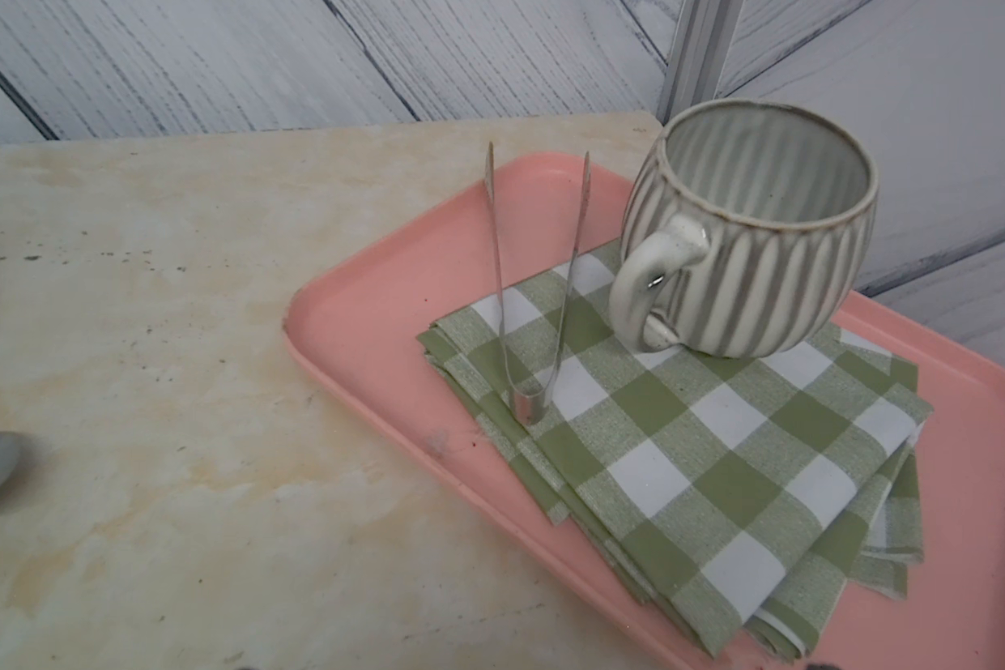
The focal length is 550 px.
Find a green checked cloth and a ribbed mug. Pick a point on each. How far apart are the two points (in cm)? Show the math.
Green checked cloth: at (696, 457), depth: about 20.5 cm
Ribbed mug: at (751, 230), depth: about 19.7 cm
Gap in the image plane: about 8.0 cm
Depth gap = 20.5 - 19.7 = 0.8 cm
Straight-line distance = sqrt(gap in the image plane^2 + depth gap^2) = sqrt(8.0^2 + 0.8^2) = 8.0 cm
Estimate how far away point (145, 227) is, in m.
0.278
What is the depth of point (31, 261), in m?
0.256
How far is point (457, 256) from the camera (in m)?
0.287
